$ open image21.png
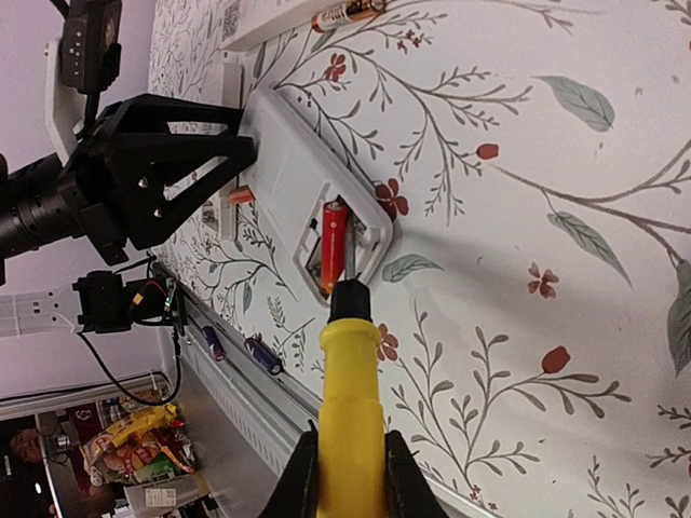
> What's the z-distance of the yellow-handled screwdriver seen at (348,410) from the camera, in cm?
~8.5 cm
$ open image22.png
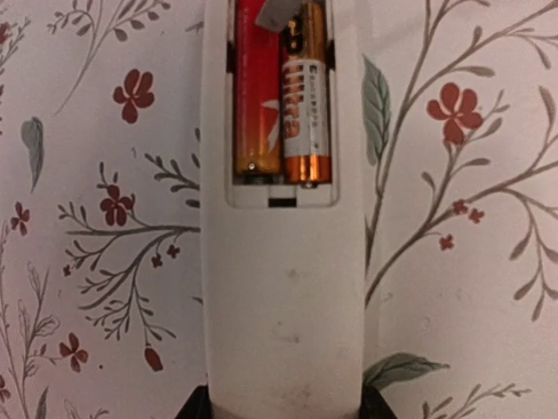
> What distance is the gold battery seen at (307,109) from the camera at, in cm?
~8.1 cm
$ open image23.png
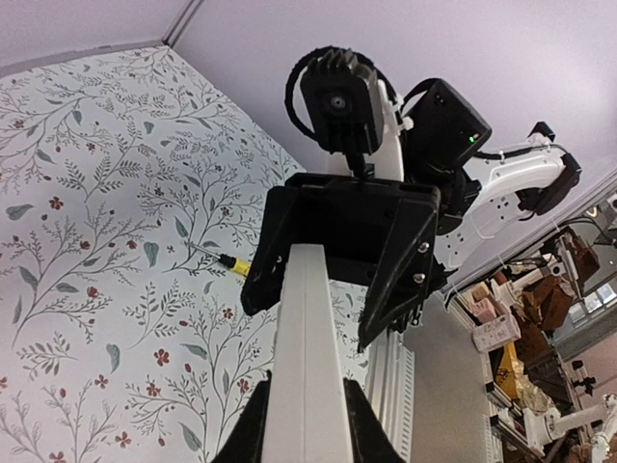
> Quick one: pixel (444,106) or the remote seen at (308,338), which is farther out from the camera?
pixel (444,106)
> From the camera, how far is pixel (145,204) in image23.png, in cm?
~37.7 cm
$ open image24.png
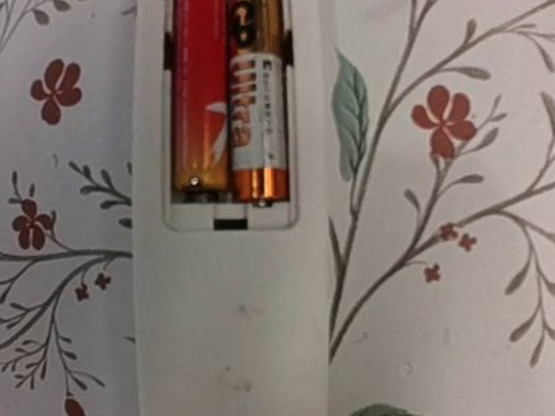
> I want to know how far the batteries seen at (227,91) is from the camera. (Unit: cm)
~8.3 cm
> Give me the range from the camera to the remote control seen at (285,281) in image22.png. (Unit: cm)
~8.0 cm
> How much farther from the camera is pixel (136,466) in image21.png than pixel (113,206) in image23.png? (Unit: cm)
31.3 cm
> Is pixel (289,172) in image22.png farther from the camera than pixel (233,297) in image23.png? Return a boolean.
false
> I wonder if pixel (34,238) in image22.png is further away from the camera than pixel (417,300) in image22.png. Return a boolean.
true
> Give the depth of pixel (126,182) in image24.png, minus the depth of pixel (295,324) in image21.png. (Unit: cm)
-11.7 cm
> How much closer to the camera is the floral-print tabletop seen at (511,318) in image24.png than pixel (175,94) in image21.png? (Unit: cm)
30.9 cm
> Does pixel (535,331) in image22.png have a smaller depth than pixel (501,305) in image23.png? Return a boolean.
true
